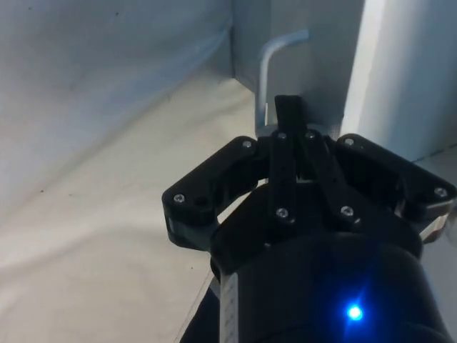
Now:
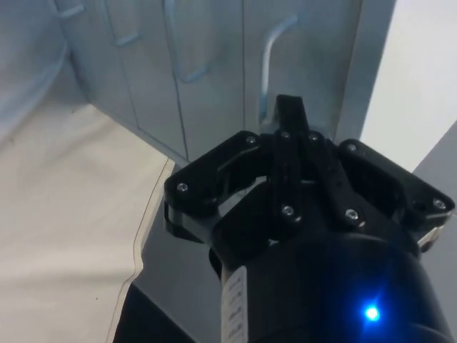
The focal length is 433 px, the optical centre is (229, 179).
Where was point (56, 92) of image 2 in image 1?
[212, 61]
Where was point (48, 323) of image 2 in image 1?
[150, 278]
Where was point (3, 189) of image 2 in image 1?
[151, 140]
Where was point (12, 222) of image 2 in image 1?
[149, 173]
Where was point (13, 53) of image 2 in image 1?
[190, 19]
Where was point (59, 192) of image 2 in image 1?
[190, 155]
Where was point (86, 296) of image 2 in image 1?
[185, 261]
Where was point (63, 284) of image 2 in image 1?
[170, 244]
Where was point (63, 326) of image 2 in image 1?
[160, 285]
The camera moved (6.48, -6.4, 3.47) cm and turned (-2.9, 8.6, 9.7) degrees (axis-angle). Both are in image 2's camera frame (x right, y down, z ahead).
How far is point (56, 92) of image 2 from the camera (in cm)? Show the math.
In image 1: (212, 61)
Lens distortion: small
Corrected for the turn = (212, 61) rotated by (2.9, -8.6, -9.7) degrees = (123, 45)
Parallax in x = 123 - 56 = 67 px
Pixels from centre = 123 - 229 = -106 px
Depth = (focal length × move right - pixels from centre × move ahead) / parallax = (433 × 6.48 - (-106) × 3.47) / 67 = (2805.84 - (-367.82)) / 67 = 3173.66 / 67 = 47.4 cm
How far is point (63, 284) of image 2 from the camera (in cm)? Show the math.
In image 1: (170, 244)
Lens distortion: small
Corrected for the turn = (170, 244) rotated by (2.9, -8.6, -9.7) degrees = (113, 238)
Parallax in x = 113 - 63 = 50 px
Pixels from centre = 113 - 229 = -116 px
Depth = (focal length × move right - pixels from centre × move ahead) / parallax = (433 × 6.48 - (-116) × 3.47) / 50 = (2805.84 - (-402.52)) / 50 = 3208.36 / 50 = 64.2 cm
